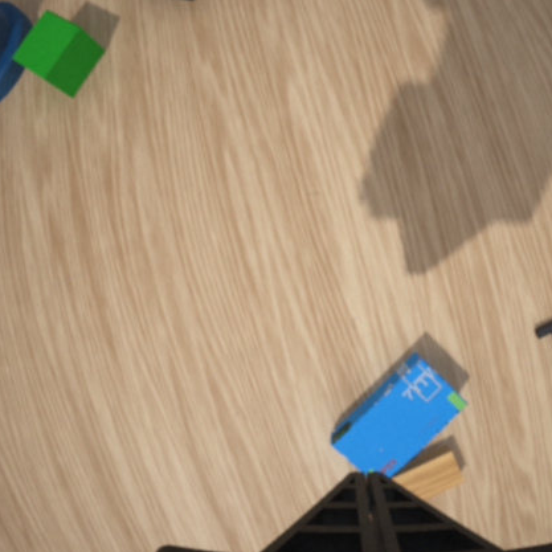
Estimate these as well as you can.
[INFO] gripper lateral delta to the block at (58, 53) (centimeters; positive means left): 18.0
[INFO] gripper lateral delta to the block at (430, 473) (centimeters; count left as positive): -4.5
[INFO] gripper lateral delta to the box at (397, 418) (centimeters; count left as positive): -2.3
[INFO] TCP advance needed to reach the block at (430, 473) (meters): 0.107
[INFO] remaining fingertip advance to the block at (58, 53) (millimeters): 79
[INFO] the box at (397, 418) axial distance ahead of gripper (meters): 0.098
